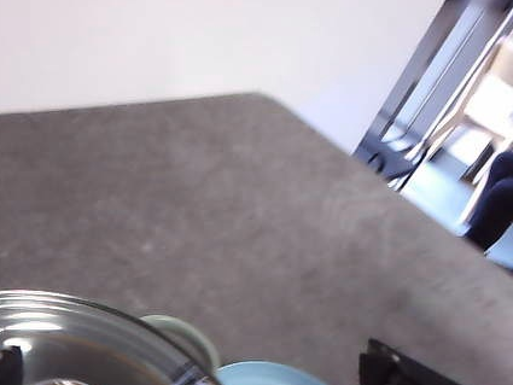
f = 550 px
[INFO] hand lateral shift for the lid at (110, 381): 5 centimetres left
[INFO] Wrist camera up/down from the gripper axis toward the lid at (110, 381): down
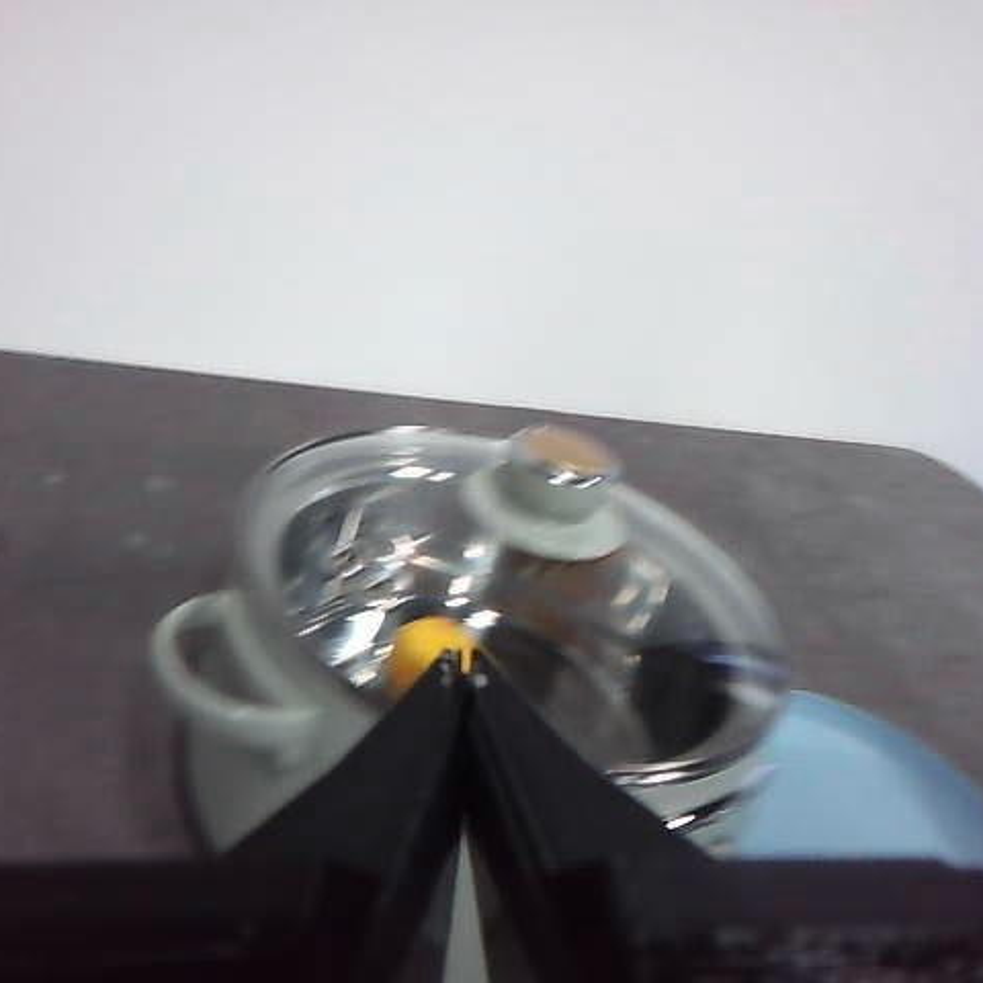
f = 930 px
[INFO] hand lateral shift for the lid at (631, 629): 9 centimetres right
